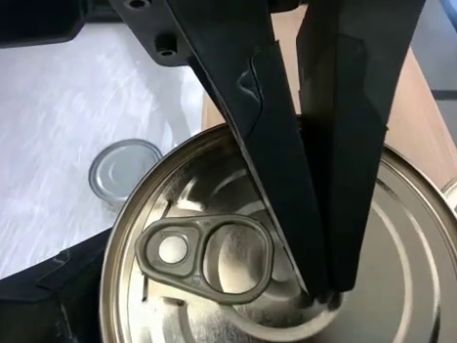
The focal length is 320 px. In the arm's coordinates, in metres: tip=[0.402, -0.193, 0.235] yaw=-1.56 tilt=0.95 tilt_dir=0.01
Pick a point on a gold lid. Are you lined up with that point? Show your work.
Gold lid: pixel (199, 194)
Spot straight below the gripper: (285, 227)
Offset right in the picture: about -0.028 m
Offset up in the picture: about 0.006 m
Picture right, in the arm's axes = (cos(yaw), sin(yaw)) = (cos(-1.56), sin(-1.56)) = (0.011, -1.000)
Picture up, in the arm's axes = (-sin(yaw), cos(yaw)) = (1.000, 0.011)
Move = offset right * picture right + offset up * picture up = -0.028 * (0.011, -1.000) + 0.006 * (1.000, 0.011) = (0.006, 0.028) m
Target = tip + move = (0.402, -0.193) + (0.006, 0.028) = (0.408, -0.165) m
Length of the move = sqrt(0.006^2 + 0.028^2) = 0.029 m
Lined up (within 0.02 m)? 0.029 >= 0.02, so no
